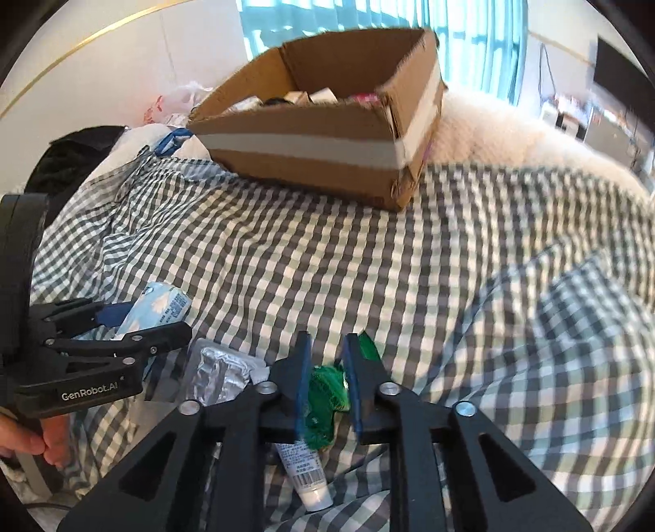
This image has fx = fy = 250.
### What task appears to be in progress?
Small items on the checked cloth appear to be being picked up with grippers.

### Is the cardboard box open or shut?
Open at the top

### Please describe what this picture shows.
Black gripper jaws reach over a checked cloth on which a green crumpled packet, a white tube and a silver foil pack lie, with a cardboard box behind them.

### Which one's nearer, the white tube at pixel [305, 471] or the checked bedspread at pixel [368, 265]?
white tube

